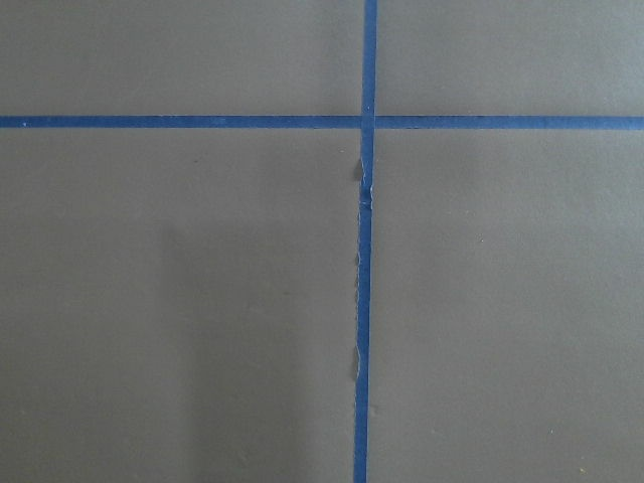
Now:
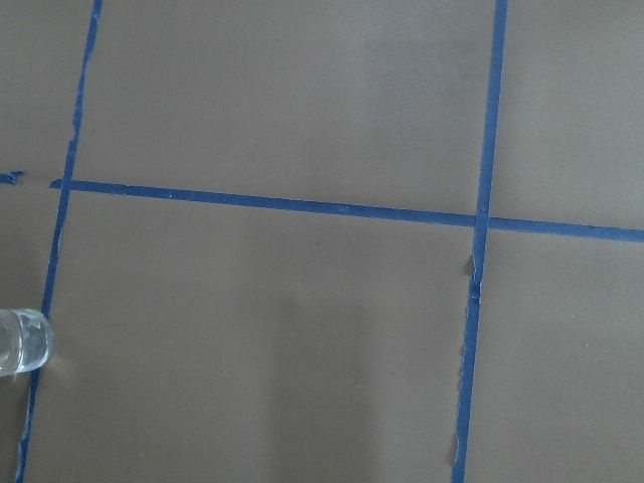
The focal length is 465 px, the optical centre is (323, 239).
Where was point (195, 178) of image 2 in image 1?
[51, 101]
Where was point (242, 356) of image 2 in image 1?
[123, 293]
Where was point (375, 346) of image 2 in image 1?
[267, 266]
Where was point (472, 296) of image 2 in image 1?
[363, 202]
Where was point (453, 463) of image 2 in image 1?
[356, 377]
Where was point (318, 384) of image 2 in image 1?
[209, 313]
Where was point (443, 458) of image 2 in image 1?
[345, 373]
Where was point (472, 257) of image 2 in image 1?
[360, 160]
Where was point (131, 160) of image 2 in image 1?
out of view
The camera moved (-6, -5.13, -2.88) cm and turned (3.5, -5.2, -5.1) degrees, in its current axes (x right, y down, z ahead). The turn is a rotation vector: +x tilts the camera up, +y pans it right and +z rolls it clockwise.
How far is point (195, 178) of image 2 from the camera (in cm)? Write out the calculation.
Same point in image 1: (51, 101)
Lens distortion: small
With the camera's turn undone = (51, 101) rotated by (-3.5, 5.2, 5.1) degrees = (120, 117)
Parallax in x = 120 − 195 = -75 px
Pixels from centre = 120 − 323 = -203 px
Depth = (focal length × move right − pixels from centre × move ahead) ÷ parallax = (465 × (-6) − (-203) × (-2.88)) ÷ (-75) = (-2790 − 584.64) ÷ (-75) = -3374.64 ÷ (-75) = 45.0 cm
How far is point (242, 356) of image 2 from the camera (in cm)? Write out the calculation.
Same point in image 1: (123, 293)
Lens distortion: small
With the camera's turn undone = (123, 293) rotated by (-3.5, 5.2, 5.1) degrees = (165, 304)
Parallax in x = 165 − 242 = -77 px
Pixels from centre = 165 − 323 = -158 px
Depth = (focal length × move right − pixels from centre × move ahead) ÷ parallax = (465 × (-6) − (-158) × (-2.88)) ÷ (-77) = (-2790 − 455.04) ÷ (-77) = -3245.04 ÷ (-77) = 42.1 cm
